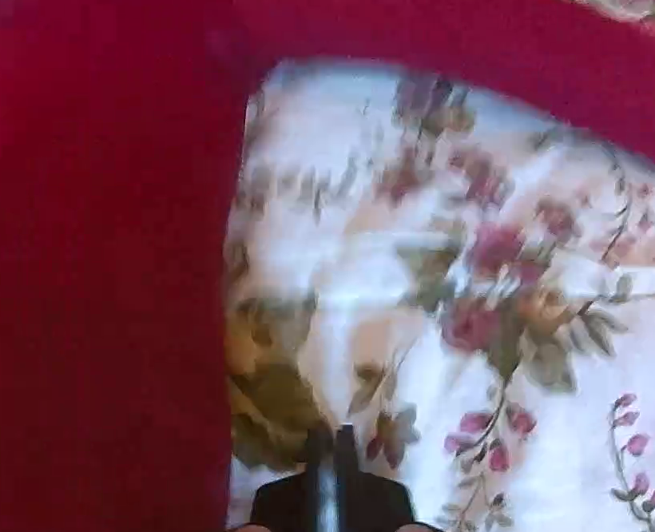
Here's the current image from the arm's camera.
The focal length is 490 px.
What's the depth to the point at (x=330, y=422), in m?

Approx. 0.128 m.

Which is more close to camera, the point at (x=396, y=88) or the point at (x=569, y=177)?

The point at (x=569, y=177).

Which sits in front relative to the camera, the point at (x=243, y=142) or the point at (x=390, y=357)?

The point at (x=390, y=357).

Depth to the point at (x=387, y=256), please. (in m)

Approx. 0.157 m.

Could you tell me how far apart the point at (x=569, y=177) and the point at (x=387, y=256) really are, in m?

Approx. 0.084 m.

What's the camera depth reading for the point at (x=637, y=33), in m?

Approx. 0.171 m.

